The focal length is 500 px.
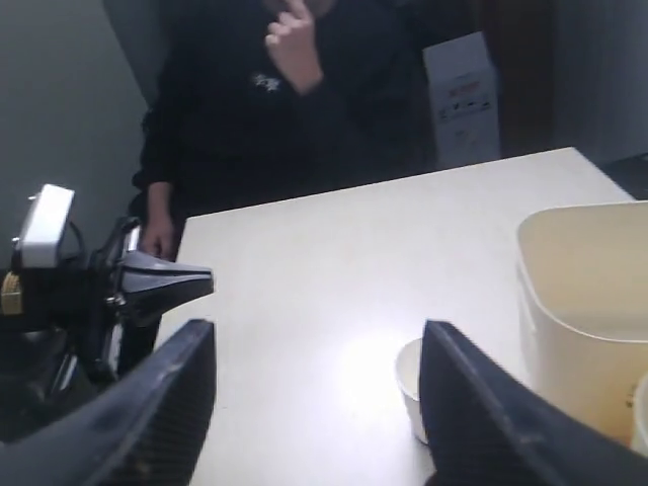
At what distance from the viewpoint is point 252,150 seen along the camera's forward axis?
1.024 meters

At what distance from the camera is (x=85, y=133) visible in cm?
131.5

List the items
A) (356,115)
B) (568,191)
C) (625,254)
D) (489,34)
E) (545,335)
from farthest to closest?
(489,34) → (356,115) → (568,191) → (625,254) → (545,335)

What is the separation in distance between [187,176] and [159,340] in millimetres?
510

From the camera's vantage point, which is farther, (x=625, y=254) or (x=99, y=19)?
(x=99, y=19)

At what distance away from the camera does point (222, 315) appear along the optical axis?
27.12 inches

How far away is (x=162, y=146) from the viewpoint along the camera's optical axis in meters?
1.119

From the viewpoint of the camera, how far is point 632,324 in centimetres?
56.3

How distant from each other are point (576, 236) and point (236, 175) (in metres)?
0.698

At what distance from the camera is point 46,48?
1.210m

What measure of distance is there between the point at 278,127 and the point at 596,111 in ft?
3.641

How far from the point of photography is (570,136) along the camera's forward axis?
1.785 m

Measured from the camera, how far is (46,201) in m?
0.407

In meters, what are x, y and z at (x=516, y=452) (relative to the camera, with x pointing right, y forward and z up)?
(0.027, 0.069, -0.032)

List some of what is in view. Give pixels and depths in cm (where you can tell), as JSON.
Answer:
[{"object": "cream bin", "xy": [587, 305], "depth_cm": 57.0}, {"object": "paper cup", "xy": [410, 385]}]

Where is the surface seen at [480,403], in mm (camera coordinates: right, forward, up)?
(26, 84, -30)

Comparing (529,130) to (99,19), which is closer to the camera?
(99,19)

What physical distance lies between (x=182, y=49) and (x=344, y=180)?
42.1 centimetres
